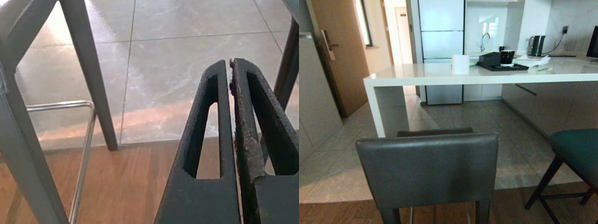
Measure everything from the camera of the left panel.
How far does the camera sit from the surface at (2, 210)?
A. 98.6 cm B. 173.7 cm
A
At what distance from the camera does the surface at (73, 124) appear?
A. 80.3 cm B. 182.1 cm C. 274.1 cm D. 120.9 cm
D
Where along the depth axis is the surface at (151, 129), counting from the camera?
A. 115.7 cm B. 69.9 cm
A
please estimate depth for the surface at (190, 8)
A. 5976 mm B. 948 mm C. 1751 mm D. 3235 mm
C
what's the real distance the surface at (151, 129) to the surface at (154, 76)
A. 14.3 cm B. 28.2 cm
B
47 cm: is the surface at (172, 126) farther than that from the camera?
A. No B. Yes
B
